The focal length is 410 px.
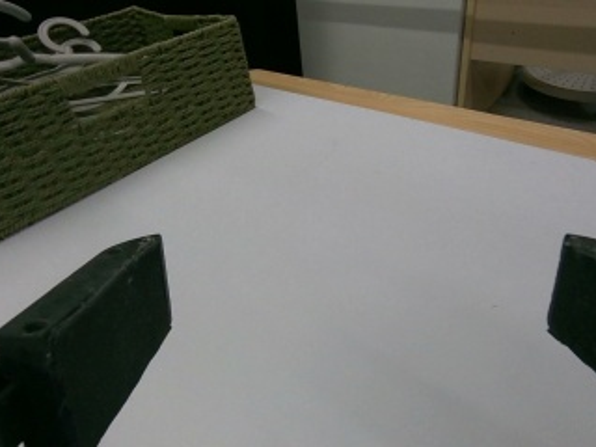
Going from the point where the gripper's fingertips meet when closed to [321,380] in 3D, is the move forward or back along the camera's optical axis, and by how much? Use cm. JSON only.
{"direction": "forward", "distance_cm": 13.0}

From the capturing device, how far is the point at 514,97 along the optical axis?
178.7 cm

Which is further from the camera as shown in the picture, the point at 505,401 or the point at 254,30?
the point at 254,30

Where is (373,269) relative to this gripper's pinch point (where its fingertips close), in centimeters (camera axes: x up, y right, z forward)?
(-2.8, 4.2, 19.2)

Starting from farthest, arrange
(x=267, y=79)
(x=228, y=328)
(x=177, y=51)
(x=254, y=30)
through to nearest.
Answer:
1. (x=254, y=30)
2. (x=267, y=79)
3. (x=177, y=51)
4. (x=228, y=328)

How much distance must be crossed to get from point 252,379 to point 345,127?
1.090ft

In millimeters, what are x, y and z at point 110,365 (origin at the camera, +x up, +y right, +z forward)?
(-25, -32, 71)

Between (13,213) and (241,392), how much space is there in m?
0.307

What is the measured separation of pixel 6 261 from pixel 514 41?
1457mm

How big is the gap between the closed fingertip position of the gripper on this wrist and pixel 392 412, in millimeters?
150

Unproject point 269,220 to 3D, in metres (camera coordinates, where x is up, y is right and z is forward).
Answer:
(0.003, -0.025, 0.369)

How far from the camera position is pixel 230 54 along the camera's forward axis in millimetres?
518

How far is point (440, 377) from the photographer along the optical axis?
23.1 centimetres

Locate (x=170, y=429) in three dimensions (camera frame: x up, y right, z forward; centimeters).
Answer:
(-11.7, -7.2, 23.3)

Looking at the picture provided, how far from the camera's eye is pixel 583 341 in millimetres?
80

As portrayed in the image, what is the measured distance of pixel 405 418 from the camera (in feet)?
0.710

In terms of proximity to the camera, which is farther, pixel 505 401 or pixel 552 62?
pixel 552 62

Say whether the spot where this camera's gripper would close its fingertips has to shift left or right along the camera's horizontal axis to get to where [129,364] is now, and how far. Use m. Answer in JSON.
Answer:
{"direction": "left", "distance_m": 0.047}

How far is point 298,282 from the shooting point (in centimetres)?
30.5

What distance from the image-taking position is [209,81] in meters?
0.510

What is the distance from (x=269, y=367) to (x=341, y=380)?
46mm

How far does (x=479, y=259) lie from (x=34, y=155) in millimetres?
412

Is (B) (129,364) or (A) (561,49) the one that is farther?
(A) (561,49)

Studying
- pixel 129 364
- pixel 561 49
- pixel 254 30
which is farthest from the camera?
pixel 254 30

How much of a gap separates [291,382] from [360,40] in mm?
1622

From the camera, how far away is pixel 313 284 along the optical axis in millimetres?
302

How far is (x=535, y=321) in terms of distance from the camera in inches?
9.80
